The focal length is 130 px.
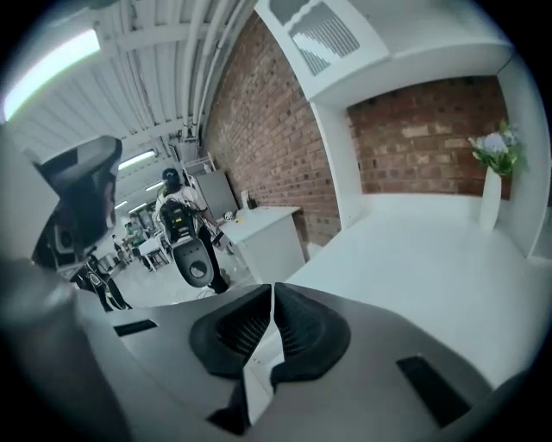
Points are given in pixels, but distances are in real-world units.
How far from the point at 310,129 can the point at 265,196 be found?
0.918m

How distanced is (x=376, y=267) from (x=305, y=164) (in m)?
0.768

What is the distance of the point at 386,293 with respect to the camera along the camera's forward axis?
0.705ft

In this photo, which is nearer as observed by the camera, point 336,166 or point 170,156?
point 336,166

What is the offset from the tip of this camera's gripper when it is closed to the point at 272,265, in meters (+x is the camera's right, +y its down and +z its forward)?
(-0.002, 0.335, 0.906)

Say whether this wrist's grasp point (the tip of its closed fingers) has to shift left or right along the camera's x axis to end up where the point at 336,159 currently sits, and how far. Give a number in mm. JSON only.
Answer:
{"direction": "right", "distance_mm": 240}

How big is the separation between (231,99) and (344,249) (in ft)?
5.819

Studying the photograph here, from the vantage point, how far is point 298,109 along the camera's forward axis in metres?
0.683

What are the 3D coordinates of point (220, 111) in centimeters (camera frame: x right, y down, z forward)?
(-74.7, -147.0, 144.3)

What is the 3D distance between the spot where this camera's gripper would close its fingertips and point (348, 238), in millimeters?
447

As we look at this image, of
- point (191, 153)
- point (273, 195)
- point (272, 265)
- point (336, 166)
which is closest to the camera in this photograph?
point (336, 166)

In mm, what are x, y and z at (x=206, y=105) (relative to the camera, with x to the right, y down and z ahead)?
(-1101, -1822, 1591)

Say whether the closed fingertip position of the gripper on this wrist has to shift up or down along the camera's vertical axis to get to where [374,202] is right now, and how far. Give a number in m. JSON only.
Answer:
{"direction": "up", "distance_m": 0.124}

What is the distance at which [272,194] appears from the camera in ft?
4.502

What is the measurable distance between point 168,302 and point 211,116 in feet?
9.715

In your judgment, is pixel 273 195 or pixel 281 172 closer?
pixel 281 172

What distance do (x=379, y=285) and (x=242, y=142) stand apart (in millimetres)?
1649

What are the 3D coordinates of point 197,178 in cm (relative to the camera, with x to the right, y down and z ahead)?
(-123.5, -62.7, 186.7)

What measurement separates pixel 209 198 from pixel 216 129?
1145 millimetres

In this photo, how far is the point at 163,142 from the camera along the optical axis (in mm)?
2316

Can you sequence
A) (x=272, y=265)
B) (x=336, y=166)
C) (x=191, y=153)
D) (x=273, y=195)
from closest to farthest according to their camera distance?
(x=336, y=166) → (x=272, y=265) → (x=273, y=195) → (x=191, y=153)

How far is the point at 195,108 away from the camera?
4.698 ft

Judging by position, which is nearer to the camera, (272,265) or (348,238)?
(348,238)

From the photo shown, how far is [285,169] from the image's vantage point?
1041 millimetres

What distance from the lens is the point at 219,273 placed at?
1379 mm

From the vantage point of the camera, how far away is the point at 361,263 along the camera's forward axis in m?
0.325

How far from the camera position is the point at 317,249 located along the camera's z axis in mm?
1134
